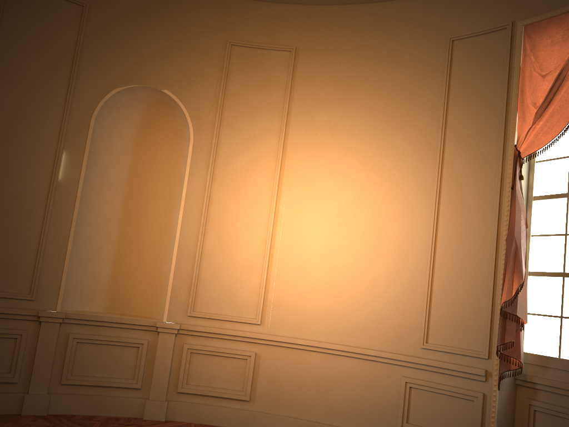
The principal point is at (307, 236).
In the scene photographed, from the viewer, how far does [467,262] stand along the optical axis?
13.4ft

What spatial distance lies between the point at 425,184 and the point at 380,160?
0.51 meters

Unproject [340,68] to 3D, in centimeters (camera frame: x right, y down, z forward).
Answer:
(34, -168, 493)

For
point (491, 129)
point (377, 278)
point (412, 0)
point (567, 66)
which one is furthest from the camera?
point (412, 0)

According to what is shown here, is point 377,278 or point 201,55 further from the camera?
point 201,55

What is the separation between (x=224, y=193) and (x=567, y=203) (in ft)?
9.95

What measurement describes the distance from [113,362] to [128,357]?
0.13 m

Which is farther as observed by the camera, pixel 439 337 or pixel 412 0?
pixel 412 0

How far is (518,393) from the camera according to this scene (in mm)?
3885

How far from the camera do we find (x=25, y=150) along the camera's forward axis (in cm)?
437

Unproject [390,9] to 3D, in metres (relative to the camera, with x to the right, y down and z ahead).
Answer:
(0.82, -2.23, 4.85)

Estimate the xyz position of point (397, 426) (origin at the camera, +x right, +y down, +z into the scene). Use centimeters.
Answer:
(76, 160, 415)

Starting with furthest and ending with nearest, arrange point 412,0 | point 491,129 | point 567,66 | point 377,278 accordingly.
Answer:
point 412,0
point 377,278
point 491,129
point 567,66

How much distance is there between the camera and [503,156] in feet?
13.3

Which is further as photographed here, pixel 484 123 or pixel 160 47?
pixel 160 47

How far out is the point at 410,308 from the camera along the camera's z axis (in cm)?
430

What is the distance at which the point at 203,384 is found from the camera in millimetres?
4658

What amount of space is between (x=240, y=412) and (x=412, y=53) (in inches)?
147

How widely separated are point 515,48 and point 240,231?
9.61 ft

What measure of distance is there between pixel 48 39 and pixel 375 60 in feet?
10.0

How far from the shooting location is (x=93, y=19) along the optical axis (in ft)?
15.4

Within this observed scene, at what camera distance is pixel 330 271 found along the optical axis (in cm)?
464

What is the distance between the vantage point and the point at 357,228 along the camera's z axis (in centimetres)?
463
